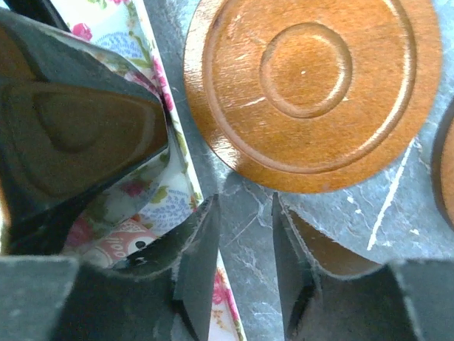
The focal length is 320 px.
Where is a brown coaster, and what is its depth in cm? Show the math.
Pixel: (314, 61)
Opposite edges: (187, 89), (435, 89)
Apparent size = 435 − 187 = 248 px
Real size ≈ 10.7 cm
Depth = focal length × real size ÷ apparent size = 320 × 10.7 ÷ 248 = 13.8 cm
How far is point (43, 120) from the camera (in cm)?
6.1
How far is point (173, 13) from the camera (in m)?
0.151
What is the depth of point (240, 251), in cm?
17.2
